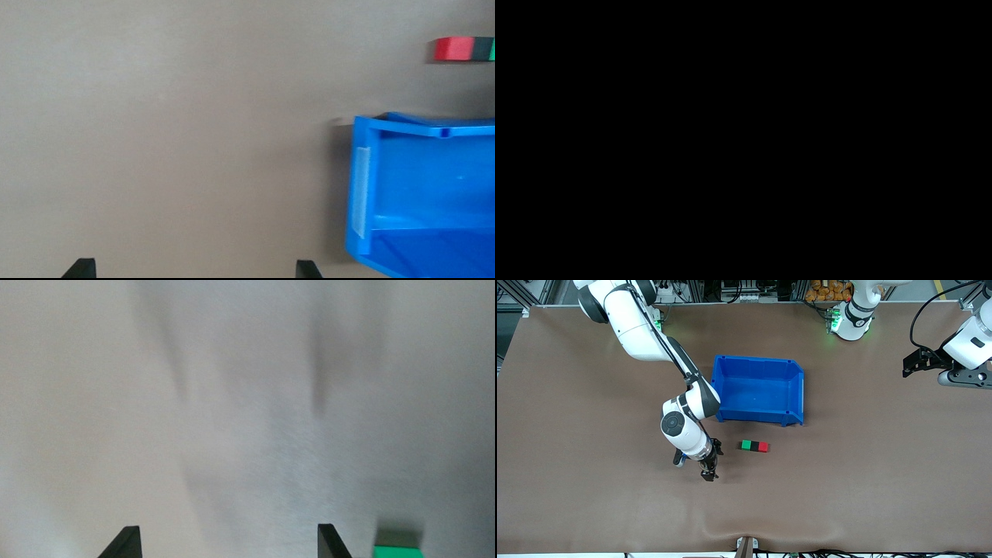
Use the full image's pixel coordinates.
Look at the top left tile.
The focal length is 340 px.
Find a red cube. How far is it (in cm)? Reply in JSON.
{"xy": [454, 47], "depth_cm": 51.5}
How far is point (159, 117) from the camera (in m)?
0.59
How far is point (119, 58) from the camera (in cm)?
57.3
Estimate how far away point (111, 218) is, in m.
0.64
